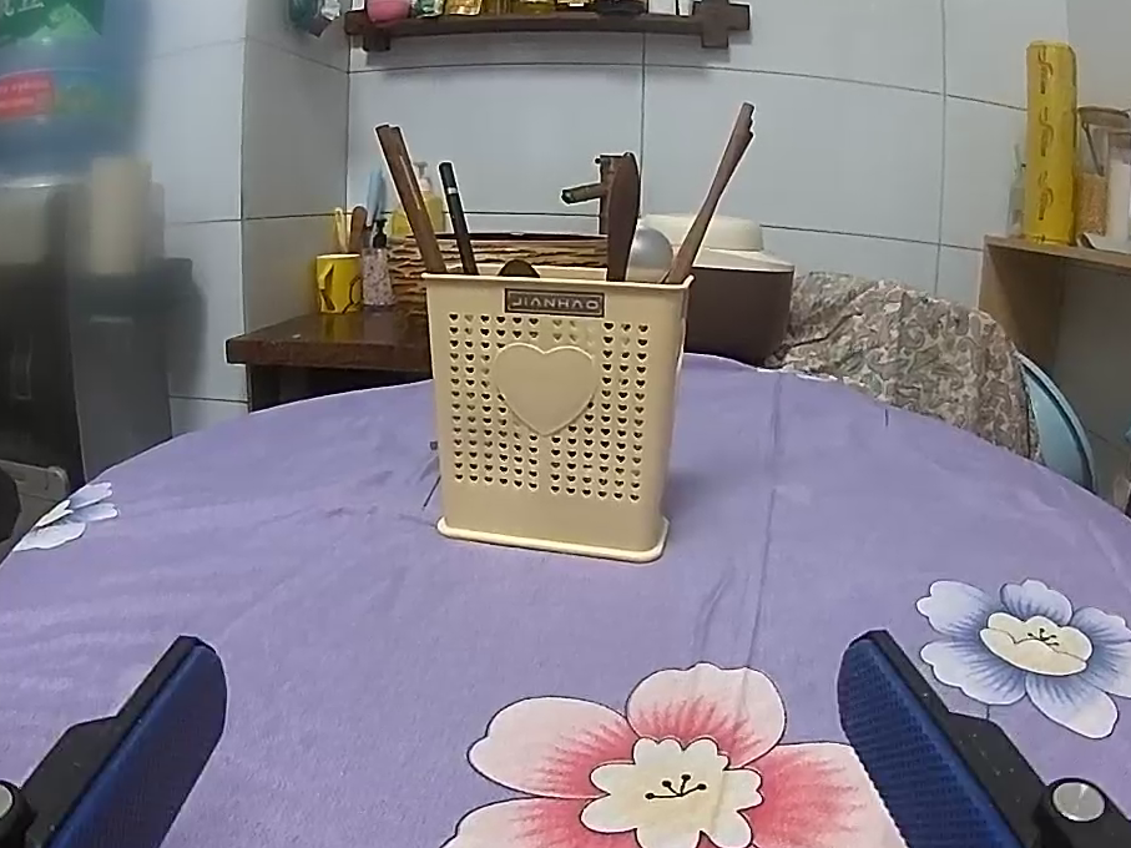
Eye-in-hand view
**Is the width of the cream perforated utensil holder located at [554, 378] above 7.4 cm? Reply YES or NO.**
YES

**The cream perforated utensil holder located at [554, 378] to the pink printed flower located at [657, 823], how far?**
~23.6 cm

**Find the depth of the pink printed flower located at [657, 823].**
~23.2 cm

